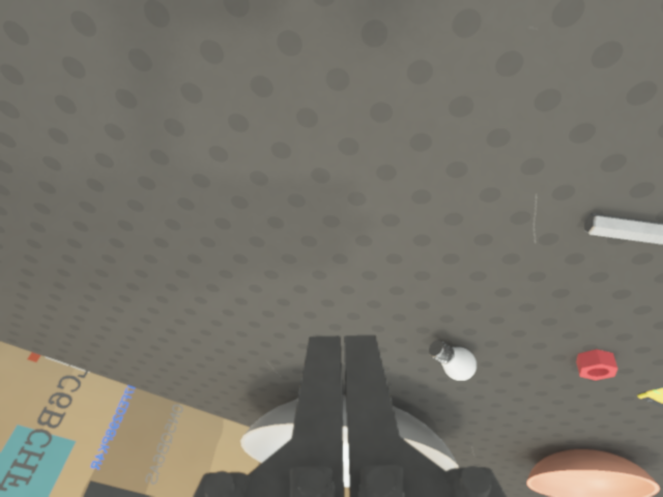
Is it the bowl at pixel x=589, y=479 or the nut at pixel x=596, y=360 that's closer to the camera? The nut
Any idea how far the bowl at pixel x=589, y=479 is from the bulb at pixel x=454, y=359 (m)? 0.295 m
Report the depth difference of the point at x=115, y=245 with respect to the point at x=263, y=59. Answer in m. 0.099 m
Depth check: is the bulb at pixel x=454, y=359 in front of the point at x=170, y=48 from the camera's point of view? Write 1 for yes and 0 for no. 0
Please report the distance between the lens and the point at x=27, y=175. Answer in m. 0.215 m
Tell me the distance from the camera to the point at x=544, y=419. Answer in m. 0.359 m
